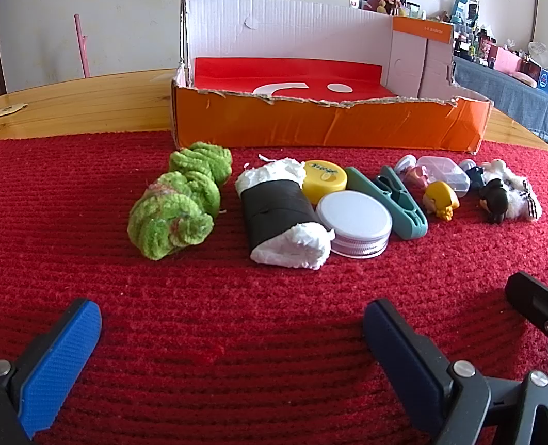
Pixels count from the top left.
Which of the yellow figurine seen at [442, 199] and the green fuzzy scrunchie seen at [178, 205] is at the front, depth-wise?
The green fuzzy scrunchie.
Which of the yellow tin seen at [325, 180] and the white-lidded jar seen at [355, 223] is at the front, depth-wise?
The white-lidded jar.
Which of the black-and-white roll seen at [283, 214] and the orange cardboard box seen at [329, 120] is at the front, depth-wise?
The black-and-white roll.
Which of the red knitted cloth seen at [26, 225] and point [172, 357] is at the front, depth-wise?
Point [172, 357].
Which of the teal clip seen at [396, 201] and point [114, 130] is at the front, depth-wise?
The teal clip seen at [396, 201].
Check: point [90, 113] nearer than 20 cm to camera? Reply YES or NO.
NO.
